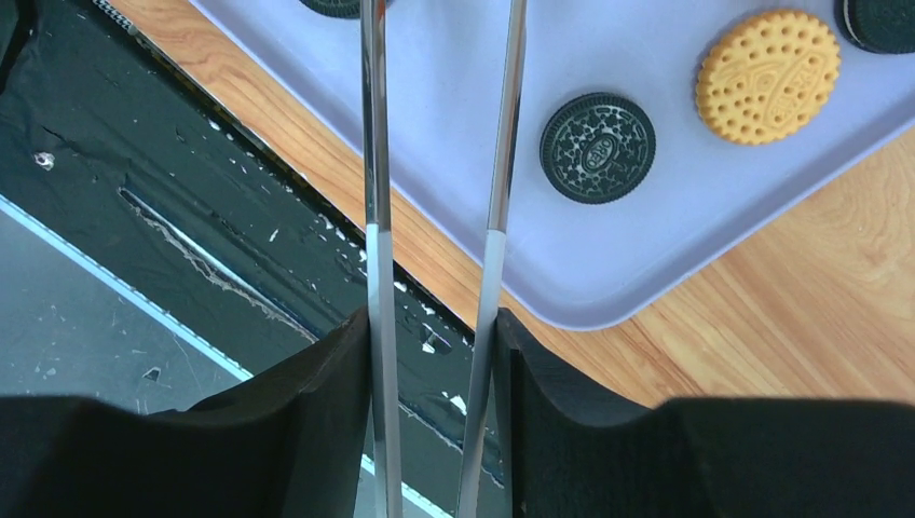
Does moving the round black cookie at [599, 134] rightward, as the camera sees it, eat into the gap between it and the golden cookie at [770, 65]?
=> yes
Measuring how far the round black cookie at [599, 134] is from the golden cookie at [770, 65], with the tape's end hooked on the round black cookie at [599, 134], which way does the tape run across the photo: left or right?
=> right
